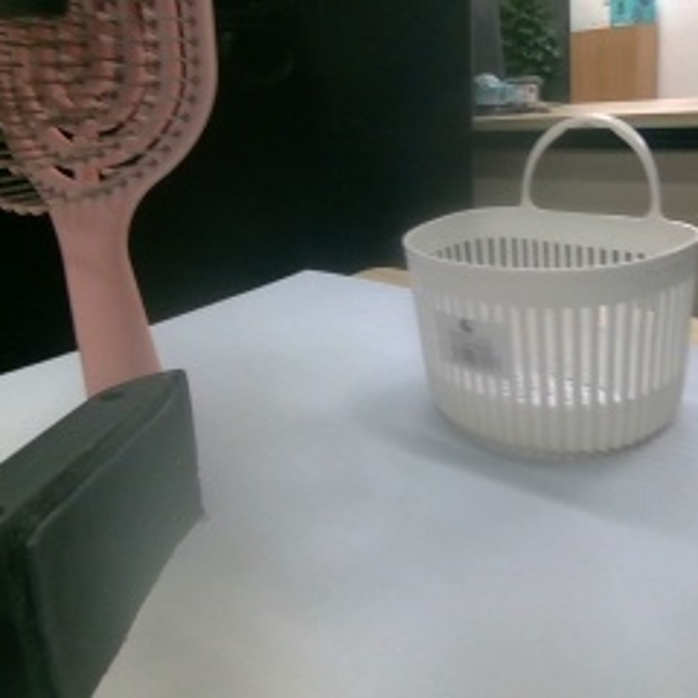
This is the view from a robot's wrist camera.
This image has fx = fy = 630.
Operator: How much distance lies between the pink paddle hairbrush located at <77, 91> and the basket located at <551, 289>, point to point? Reply in plain English.
Robot: The real-world distance between the pink paddle hairbrush located at <77, 91> and the basket located at <551, 289> is approximately 0.188 metres.
Operator: What does the basket located at <551, 289> measure across? Reply in plain English.
Robot: In reality, the basket located at <551, 289> is 0.142 metres wide.
Operator: If I'm looking through this camera, how far away is the pink paddle hairbrush located at <77, 91>? Reply in plain English.
Robot: From the lens, the pink paddle hairbrush located at <77, 91> is about 0.171 metres away.
Operator: distance camera the basket located at <551, 289>
Reply in plain English.
Robot: The picture puts the basket located at <551, 289> at a depth of 0.278 metres.
